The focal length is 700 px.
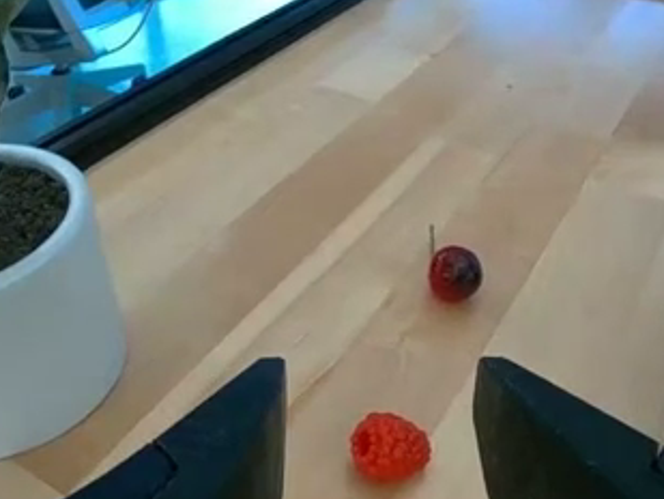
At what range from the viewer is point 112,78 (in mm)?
1961

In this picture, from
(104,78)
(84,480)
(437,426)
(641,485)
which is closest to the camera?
(641,485)

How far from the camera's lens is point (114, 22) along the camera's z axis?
5.362 feet

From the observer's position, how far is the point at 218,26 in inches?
98.08

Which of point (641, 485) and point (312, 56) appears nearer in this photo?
point (641, 485)

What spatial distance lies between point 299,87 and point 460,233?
0.18 meters

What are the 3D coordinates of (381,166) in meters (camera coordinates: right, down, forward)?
(0.027, -0.046, 0.389)

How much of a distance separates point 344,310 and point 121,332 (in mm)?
92

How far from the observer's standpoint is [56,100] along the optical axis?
1.79m

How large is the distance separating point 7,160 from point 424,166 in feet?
0.71

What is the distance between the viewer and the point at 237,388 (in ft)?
0.30

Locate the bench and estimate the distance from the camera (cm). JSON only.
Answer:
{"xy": [570, 158], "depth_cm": 39.9}

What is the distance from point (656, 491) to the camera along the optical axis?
65 mm

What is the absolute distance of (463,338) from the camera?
286mm

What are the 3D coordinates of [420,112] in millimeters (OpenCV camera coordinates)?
(55, -85, 438)

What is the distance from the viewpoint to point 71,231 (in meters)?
0.22

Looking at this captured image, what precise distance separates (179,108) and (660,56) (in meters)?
0.35

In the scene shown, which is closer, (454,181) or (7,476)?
(7,476)
